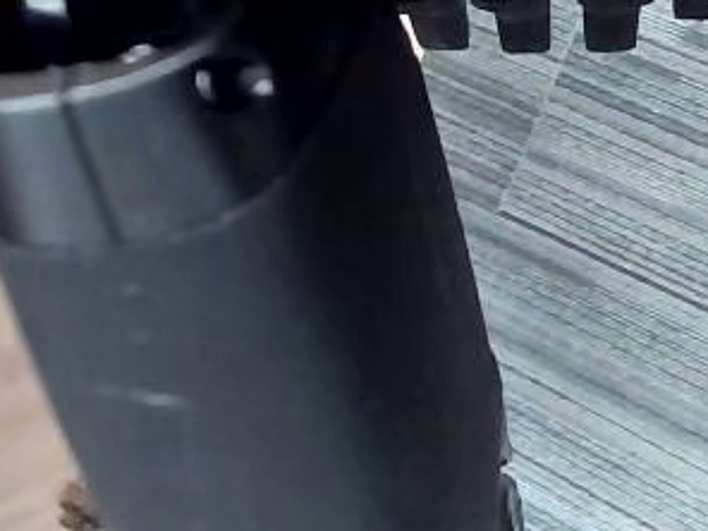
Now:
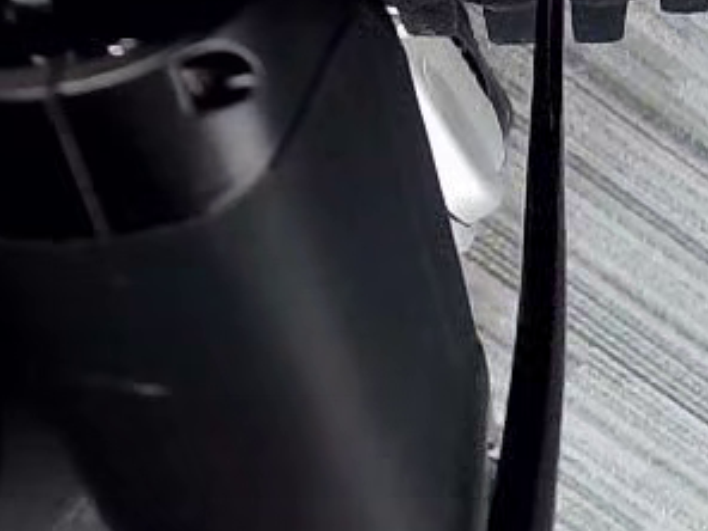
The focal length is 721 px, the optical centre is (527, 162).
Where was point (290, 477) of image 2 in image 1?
on the gripper
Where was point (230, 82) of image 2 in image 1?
on the gripper
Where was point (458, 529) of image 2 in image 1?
on the gripper
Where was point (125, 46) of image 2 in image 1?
on the gripper
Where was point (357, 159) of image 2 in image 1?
on the gripper
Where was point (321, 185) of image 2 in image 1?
on the gripper
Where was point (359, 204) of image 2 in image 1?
on the gripper
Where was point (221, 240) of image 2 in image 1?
on the gripper
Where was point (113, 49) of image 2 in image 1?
on the gripper
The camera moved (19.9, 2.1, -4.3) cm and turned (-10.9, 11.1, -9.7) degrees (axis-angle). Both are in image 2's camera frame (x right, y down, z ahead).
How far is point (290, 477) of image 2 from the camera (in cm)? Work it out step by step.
Same point in image 1: it moves with the camera, so can't triangulate
Depth by eye ≈ 6.2 cm
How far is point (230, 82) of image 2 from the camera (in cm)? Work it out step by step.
Same point in image 1: it moves with the camera, so can't triangulate
Depth by eye ≈ 4.9 cm
